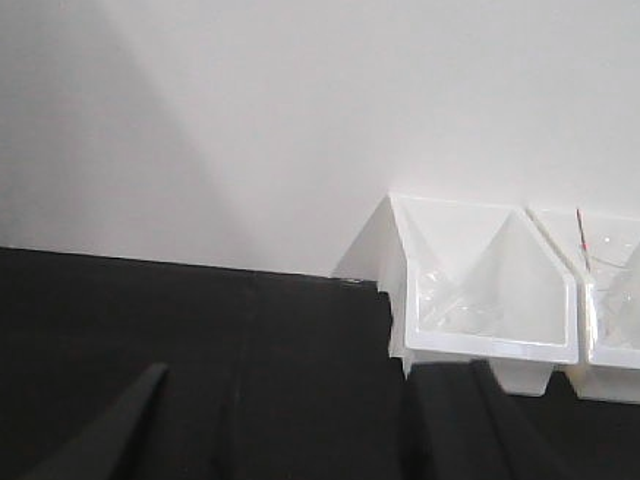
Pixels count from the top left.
Depth-wise, point x=464, y=173 exceeds point x=37, y=476 by 28.6 inches.
In this image, the depth of point x=32, y=278 is roughly 30.1 inches.
The distance separating point x=32, y=278 and point x=321, y=281 is roughly 12.2 inches.
The distance from the camera to point x=88, y=68 is 29.2 inches.
The estimated depth of point x=321, y=281 from the camera is 32.8 inches.
As far as I can tell, point x=337, y=208 is 32.3 inches from the camera.
In this image, the depth of point x=270, y=35 is roughly 29.0 inches.
